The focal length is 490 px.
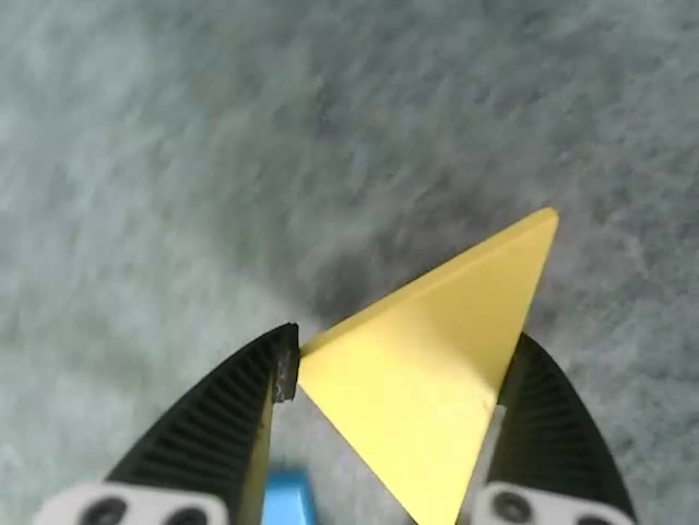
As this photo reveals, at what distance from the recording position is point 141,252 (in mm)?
133

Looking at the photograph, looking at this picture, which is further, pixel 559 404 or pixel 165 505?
pixel 559 404

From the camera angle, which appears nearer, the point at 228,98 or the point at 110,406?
the point at 228,98

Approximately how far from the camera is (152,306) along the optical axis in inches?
5.47

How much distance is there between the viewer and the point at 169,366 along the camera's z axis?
0.479ft

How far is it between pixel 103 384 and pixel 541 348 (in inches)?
5.02

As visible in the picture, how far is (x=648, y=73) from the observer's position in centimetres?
10.1

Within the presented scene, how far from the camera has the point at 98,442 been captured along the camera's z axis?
0.161m

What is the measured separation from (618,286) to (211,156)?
0.103 meters

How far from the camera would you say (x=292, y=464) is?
0.155m

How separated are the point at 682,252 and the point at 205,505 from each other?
4.40 inches

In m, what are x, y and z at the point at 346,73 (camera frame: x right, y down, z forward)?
(-0.003, -0.042, 0.109)

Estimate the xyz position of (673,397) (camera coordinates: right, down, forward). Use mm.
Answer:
(81, 35, 127)

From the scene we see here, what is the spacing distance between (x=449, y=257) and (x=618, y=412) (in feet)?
0.206

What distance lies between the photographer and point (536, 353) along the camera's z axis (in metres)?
0.113

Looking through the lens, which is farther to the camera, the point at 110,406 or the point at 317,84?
the point at 110,406

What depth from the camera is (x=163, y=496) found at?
7.1cm
